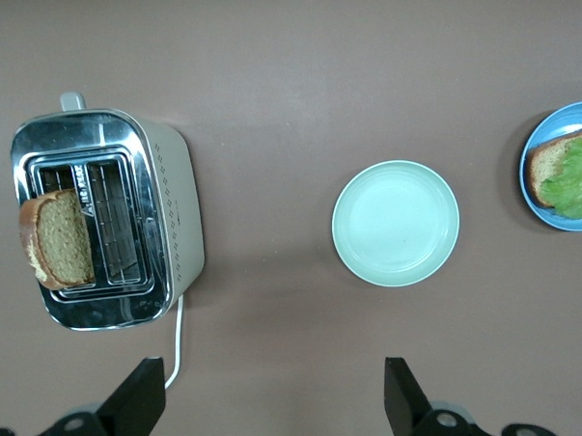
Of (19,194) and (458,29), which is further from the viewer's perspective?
(458,29)

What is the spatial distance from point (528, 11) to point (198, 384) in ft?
2.599

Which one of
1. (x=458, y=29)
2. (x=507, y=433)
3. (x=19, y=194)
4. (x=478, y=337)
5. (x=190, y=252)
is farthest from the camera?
(x=478, y=337)

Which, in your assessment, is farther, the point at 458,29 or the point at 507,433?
the point at 458,29

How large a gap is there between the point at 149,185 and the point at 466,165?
469mm

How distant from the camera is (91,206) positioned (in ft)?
1.361

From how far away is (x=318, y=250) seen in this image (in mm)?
605

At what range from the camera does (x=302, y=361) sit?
2.069ft

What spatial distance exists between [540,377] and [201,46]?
0.784 m

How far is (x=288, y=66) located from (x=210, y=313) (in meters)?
0.411

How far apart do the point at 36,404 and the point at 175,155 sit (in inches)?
20.28

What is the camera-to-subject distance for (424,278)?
59.0cm

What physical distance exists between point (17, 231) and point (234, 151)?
372 mm

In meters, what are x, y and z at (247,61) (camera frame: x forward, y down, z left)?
(0.567, -0.236, 0.065)

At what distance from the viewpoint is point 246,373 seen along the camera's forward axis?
0.634 meters

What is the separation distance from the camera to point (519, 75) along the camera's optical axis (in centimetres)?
56.6

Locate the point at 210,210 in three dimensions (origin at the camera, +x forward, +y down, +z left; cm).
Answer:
(59.8, -1.1, 12.7)

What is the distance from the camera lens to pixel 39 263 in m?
0.378

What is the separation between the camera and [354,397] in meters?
0.639

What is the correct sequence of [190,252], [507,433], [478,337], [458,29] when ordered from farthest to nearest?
[478,337]
[458,29]
[190,252]
[507,433]

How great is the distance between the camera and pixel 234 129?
1.906 feet

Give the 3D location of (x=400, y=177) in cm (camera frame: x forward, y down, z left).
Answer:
(58.0, -6.2, -17.0)

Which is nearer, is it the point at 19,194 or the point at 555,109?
the point at 19,194
